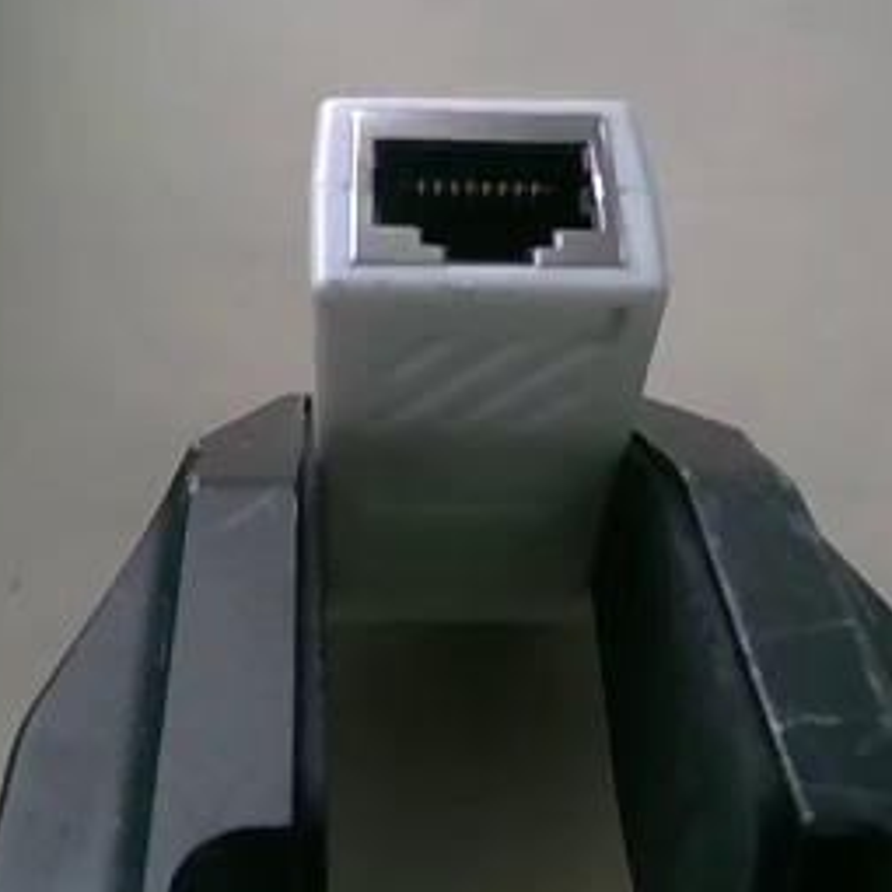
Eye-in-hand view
For my lab report, what is the width of the white coupler? Answer in a sentence.
A gripper closing on the white coupler needs an opening of about 1.9 centimetres.
What's the real length of the white coupler, longest dimension? Answer in a sentence.
Physically, the white coupler is about 3.4 centimetres in length.
Find the depth of the white coupler. Answer in a sentence.
In camera coordinates, the white coupler has a depth of 7.9 centimetres.
